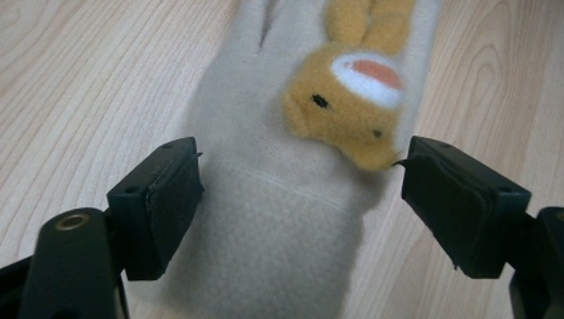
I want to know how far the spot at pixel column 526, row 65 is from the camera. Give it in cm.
17.3

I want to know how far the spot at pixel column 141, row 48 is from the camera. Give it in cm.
14.9

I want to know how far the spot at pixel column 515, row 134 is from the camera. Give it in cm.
16.1

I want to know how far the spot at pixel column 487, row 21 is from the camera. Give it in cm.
17.8

